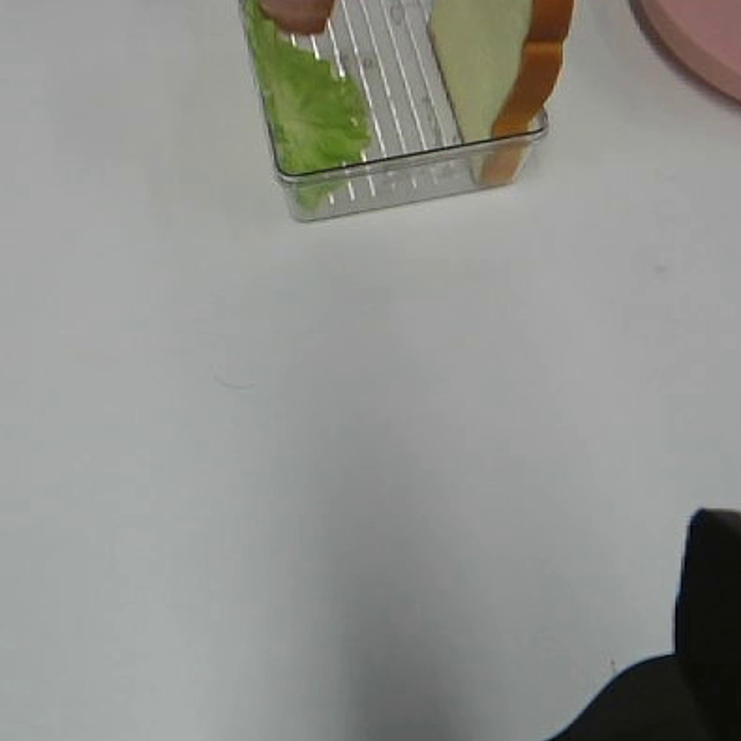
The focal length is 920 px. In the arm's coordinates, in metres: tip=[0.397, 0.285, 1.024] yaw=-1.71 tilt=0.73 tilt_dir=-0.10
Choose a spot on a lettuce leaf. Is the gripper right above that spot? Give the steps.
Lettuce leaf: pixel (316, 105)
Where the gripper would land: (331, 656)
Error right in the picture ≈ -0.010 m
Error up in the picture ≈ 0.277 m
Picture right, in the arm's axes = (cos(yaw), sin(yaw)) = (cos(-1.71), sin(-1.71)) = (-0.139, -0.990)
Picture up, in the arm's axes = (-sin(yaw), cos(yaw)) = (0.990, -0.139)
Move = error right × picture right + error up × picture up = -0.010 × (-0.139, -0.990) + 0.277 × (0.990, -0.139) = (0.276, -0.029) m
New position = tip + move = (0.397, 0.285) + (0.276, -0.029) = (0.673, 0.256) m
Distance to move = √(0.276² + (-0.029)²) = 0.278 m
Lined up (within 0.02 m)? 0.278 ≥ 0.02, so no
